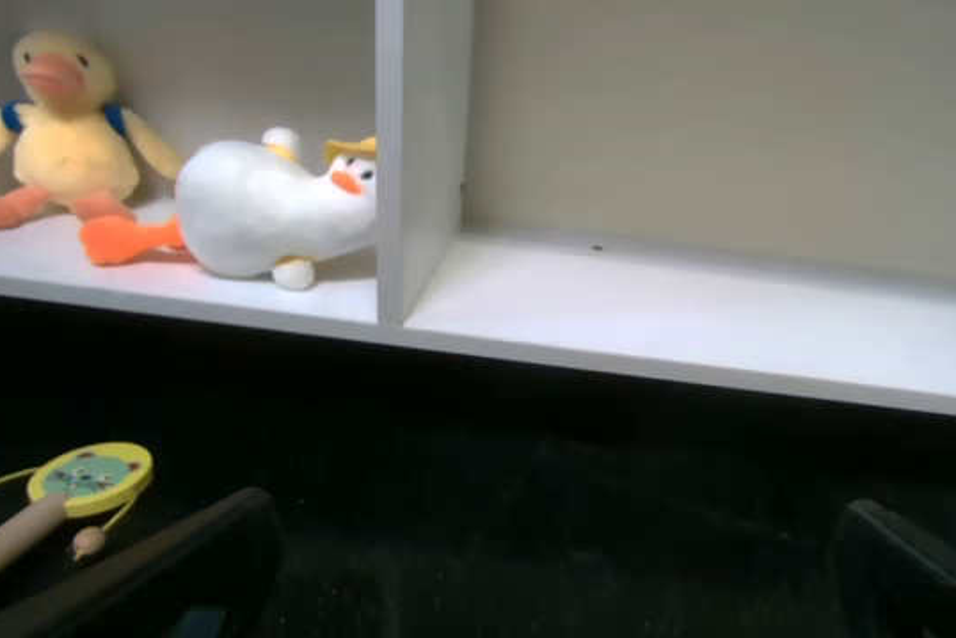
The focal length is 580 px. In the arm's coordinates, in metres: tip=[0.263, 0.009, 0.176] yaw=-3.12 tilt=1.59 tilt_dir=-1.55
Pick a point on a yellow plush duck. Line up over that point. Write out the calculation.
Yellow plush duck: pixel (64, 116)
Spot straight below the gripper: below the image
Error right in the image ~ -0.321 m
Error up in the image ~ 0.313 m
Image right, in the arm's axes = (cos(yaw), sin(yaw)) = (cos(-3.12), sin(-3.12)) = (-1.000, -0.022)
Image up, in the arm's axes = (-sin(yaw), cos(yaw)) = (0.022, -1.000)
Move = error right * image right + error up * image up = -0.321 * (-1.000, -0.022) + 0.313 * (0.022, -1.000) = (0.328, -0.306) m
Target = tip + move = (0.263, 0.009) + (0.328, -0.306) = (0.591, -0.297) m
Length of the move = sqrt(0.328**2 + (-0.306)**2) = 0.449 m
Lined up to begin with (within 0.02 m)? 0.449 >= 0.02, so no
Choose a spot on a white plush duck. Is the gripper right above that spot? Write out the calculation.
White plush duck: pixel (276, 203)
Spot straight below the gripper: below the image
Error right in the image ~ -0.156 m
Error up in the image ~ 0.239 m
Image right, in the arm's axes = (cos(yaw), sin(yaw)) = (cos(-3.12), sin(-3.12)) = (-1.000, -0.022)
Image up, in the arm's axes = (-sin(yaw), cos(yaw)) = (0.022, -1.000)
Move = error right * image right + error up * image up = -0.156 * (-1.000, -0.022) + 0.239 * (0.022, -1.000) = (0.161, -0.236) m
Target = tip + move = (0.263, 0.009) + (0.161, -0.236) = (0.424, -0.227) m
Length of the move = sqrt(0.161**2 + (-0.236)**2) = 0.286 m
Lined up (within 0.02 m)? 0.286 >= 0.02, so no
